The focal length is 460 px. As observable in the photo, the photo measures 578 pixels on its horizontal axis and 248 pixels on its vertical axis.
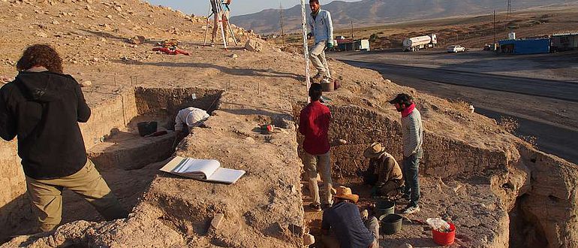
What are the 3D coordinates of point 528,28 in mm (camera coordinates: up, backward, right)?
(10589, -51312, 26451)

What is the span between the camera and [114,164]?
21.4ft

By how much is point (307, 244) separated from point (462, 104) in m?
8.76

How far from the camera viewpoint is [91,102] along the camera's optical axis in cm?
721

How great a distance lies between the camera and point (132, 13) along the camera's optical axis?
16266 mm

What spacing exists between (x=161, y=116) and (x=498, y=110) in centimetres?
1436

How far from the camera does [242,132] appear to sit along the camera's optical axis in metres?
5.80

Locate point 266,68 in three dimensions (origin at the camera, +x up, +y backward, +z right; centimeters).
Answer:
(122, -1014, -50)

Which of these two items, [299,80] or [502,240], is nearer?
[502,240]

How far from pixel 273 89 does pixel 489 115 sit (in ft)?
38.3

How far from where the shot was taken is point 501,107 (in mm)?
18844

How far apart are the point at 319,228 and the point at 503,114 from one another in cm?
1432

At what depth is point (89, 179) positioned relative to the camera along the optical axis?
3.85 metres

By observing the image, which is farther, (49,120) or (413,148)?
(413,148)

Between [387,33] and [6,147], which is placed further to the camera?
[387,33]

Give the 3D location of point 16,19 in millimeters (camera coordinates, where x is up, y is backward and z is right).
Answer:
(2811, -12539, -7357)

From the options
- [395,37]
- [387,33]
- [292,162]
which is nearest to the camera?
[292,162]

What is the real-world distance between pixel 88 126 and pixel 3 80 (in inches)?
102

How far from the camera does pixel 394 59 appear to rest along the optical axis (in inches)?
1449

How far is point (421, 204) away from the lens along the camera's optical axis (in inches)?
249

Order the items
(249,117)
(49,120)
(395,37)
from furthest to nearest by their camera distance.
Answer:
(395,37) > (249,117) > (49,120)

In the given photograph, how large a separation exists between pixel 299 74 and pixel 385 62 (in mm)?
26685

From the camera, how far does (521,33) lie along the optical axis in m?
46.9
